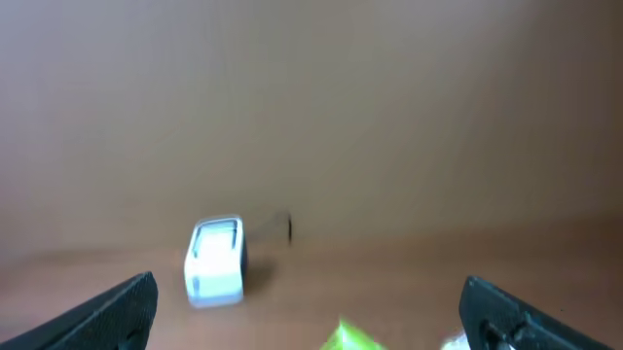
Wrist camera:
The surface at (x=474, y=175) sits 60 cm from the camera.
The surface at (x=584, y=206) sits 59 cm from the camera.
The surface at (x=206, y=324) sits 44 cm from the camera.
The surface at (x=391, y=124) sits 58 cm from the camera.
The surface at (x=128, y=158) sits 65 cm from the camera.
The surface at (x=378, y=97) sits 57 cm from the camera.
